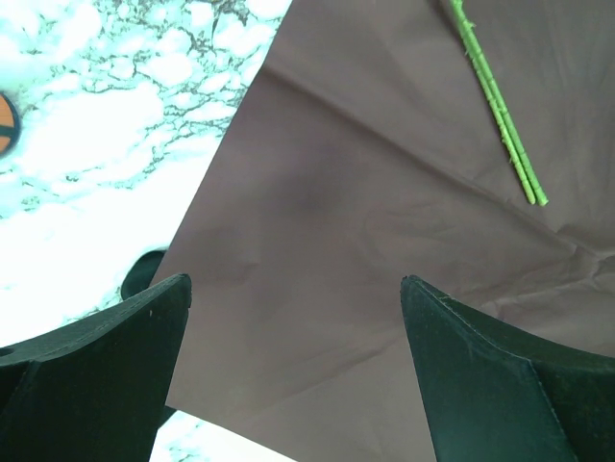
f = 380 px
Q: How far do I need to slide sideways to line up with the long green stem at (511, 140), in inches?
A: Right by 7.0in
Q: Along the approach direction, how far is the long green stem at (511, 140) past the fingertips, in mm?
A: About 185mm
